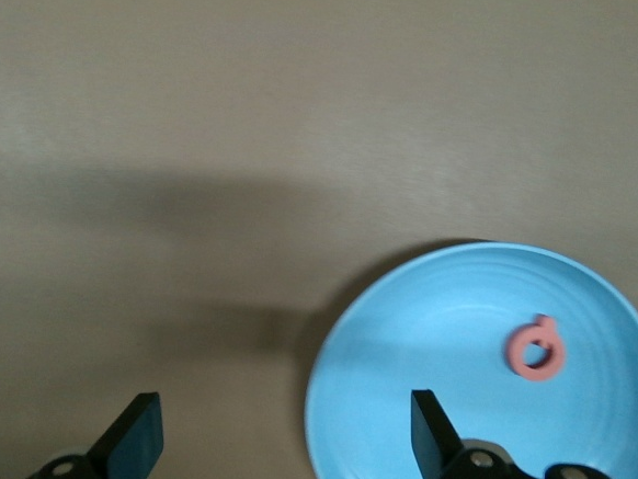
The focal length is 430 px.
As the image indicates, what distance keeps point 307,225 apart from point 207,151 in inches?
2.77

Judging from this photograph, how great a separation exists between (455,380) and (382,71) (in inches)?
7.23

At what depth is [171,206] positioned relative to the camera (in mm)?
243

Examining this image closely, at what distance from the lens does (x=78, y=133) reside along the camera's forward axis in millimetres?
238

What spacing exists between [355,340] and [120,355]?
142 millimetres

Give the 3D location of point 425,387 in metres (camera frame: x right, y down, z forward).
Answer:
(0.063, 0.088, 0.251)

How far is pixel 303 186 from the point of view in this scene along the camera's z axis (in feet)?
0.80

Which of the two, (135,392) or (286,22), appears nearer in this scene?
(286,22)

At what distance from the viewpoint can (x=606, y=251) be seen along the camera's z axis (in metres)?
0.25

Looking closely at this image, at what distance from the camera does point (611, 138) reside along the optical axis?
242 mm

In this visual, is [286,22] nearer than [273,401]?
Yes

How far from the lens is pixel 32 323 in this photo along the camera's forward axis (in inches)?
9.82

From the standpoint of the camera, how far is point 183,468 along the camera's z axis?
0.26 metres

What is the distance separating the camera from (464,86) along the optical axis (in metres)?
0.24

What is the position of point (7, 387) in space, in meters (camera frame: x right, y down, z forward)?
(-0.190, 0.090, 0.254)

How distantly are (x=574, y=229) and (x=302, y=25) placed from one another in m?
0.20

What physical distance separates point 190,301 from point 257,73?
136mm

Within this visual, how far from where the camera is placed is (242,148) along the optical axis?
0.24 m

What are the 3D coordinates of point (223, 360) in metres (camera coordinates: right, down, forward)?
(-0.058, 0.072, 0.253)

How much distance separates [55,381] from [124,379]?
0.04 metres
